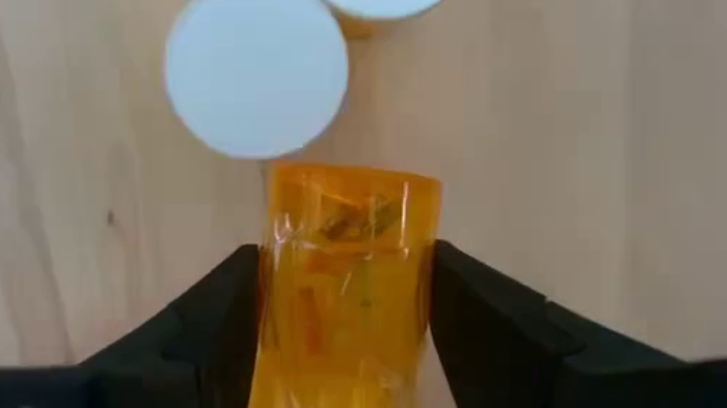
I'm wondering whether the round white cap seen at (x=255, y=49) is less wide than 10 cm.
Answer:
yes
